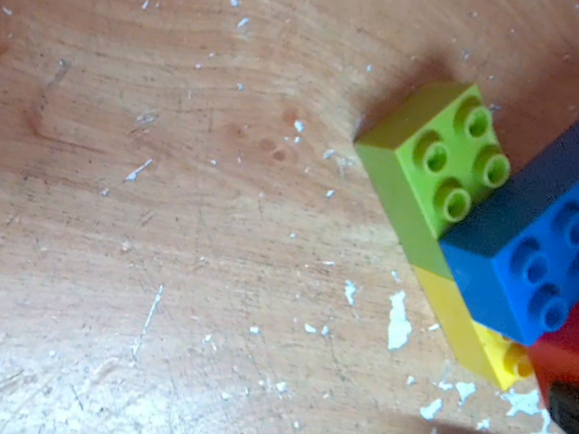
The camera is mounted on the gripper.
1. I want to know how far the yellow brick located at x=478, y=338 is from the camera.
approx. 21 centimetres
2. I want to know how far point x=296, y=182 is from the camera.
approx. 18 centimetres
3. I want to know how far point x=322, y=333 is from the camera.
approx. 20 centimetres
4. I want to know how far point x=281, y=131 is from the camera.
approx. 17 centimetres
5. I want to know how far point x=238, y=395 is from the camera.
approx. 19 centimetres
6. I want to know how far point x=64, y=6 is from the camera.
approx. 13 centimetres
